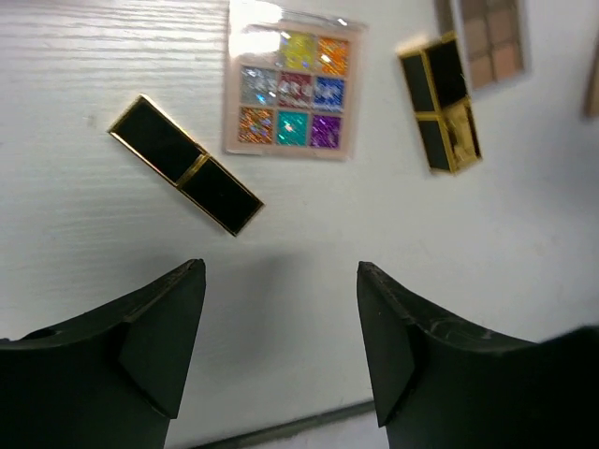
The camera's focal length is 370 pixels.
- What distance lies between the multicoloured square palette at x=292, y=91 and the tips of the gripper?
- 3.8 in in a straight line.
